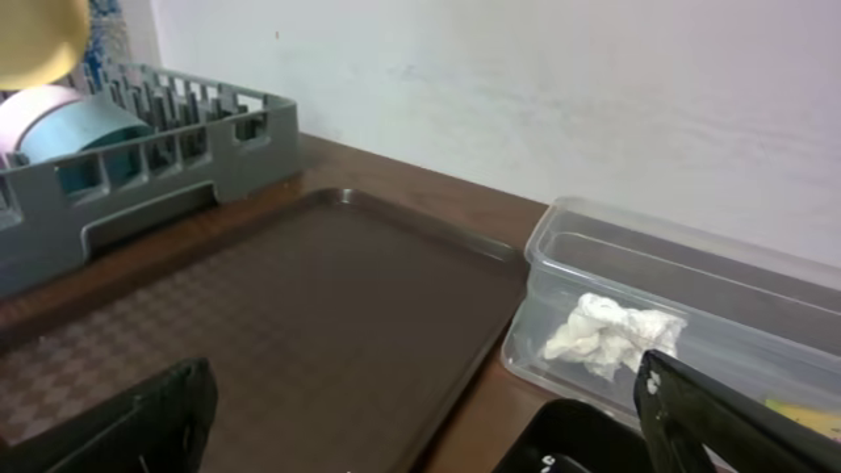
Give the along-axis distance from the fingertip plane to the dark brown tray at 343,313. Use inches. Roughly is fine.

9 in

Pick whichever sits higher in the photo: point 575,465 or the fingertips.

the fingertips

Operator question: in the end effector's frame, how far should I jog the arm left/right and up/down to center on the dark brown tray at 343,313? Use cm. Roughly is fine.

6 cm to the left, 14 cm down

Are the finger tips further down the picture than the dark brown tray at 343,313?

yes

